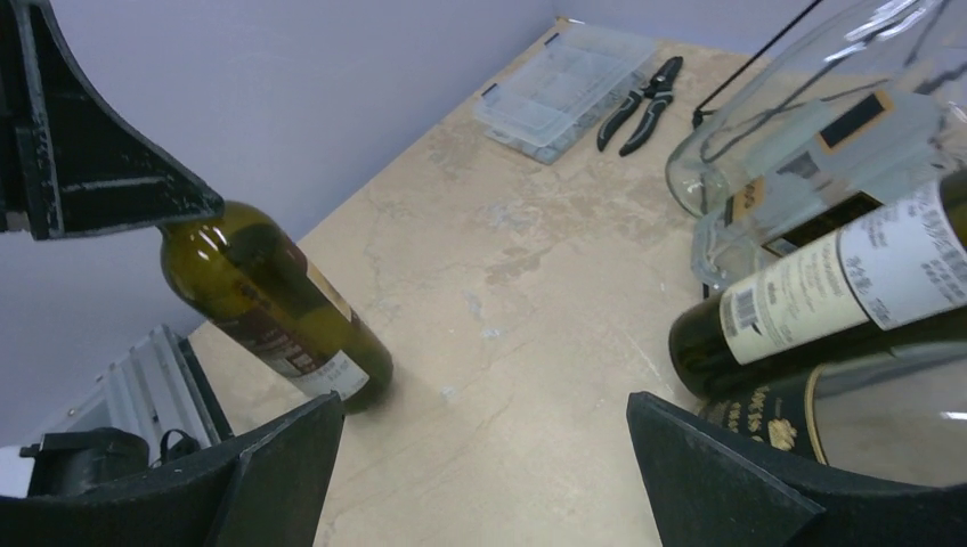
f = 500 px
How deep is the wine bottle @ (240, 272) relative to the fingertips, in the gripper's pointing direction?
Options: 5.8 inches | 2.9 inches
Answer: 5.8 inches
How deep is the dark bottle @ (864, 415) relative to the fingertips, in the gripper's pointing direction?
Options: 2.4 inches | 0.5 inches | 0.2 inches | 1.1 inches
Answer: 1.1 inches
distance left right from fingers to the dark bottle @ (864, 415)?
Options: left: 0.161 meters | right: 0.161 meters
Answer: right: 0.161 meters
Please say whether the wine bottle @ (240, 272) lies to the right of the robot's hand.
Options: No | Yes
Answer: No
